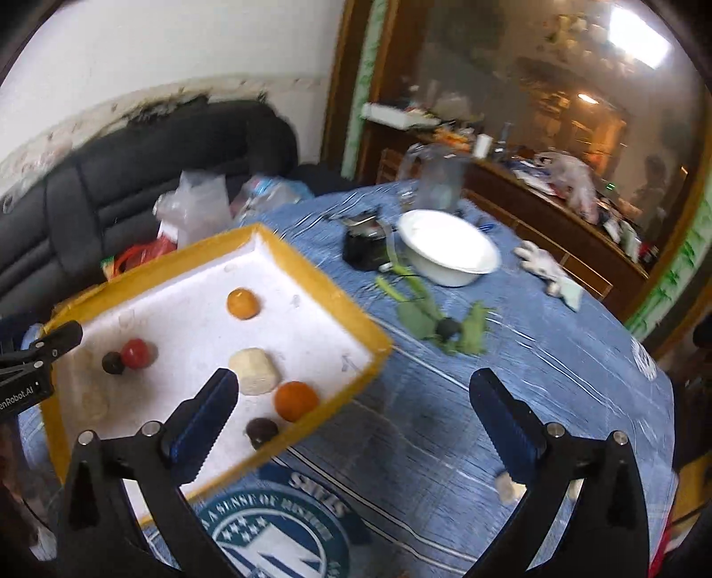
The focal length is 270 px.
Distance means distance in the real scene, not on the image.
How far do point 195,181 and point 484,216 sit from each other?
75.7 centimetres

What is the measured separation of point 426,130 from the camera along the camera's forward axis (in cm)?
83.0

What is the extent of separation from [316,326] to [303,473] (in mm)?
148

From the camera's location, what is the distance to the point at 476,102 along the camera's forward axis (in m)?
0.785

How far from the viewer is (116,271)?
455 mm

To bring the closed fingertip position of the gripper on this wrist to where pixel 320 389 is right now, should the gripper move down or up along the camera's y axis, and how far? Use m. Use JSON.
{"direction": "down", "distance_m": 0.048}

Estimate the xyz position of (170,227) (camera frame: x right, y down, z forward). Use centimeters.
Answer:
(-44.2, -16.2, 54.6)

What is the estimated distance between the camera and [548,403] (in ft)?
0.801

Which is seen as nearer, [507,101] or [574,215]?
[574,215]

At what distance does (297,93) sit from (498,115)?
3.190 feet

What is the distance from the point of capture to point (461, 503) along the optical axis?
0.551ft

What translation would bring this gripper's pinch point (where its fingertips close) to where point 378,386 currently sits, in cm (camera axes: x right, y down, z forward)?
(2.3, 4.9, 11.4)

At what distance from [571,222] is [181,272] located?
91.6cm

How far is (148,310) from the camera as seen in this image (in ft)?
0.808

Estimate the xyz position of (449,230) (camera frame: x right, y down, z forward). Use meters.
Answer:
(0.151, -0.100, 0.401)

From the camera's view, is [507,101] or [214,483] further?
[507,101]

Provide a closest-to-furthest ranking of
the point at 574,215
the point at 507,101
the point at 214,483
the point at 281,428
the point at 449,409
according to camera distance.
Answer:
the point at 214,483
the point at 281,428
the point at 449,409
the point at 574,215
the point at 507,101

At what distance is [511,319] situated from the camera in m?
0.336

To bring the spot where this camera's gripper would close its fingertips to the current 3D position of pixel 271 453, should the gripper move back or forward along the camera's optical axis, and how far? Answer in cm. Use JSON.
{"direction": "forward", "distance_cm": 3.8}

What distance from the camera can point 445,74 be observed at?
2.672 ft

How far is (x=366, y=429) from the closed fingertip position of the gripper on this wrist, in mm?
115

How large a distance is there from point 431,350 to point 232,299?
20.5 cm

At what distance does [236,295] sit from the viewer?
0.257 meters

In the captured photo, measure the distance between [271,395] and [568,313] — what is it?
1.557ft

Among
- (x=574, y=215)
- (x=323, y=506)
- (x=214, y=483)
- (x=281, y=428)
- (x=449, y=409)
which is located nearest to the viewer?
(x=214, y=483)

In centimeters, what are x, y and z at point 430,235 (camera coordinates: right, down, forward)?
(12.0, -8.9, 40.1)

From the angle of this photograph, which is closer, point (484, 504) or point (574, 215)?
point (484, 504)
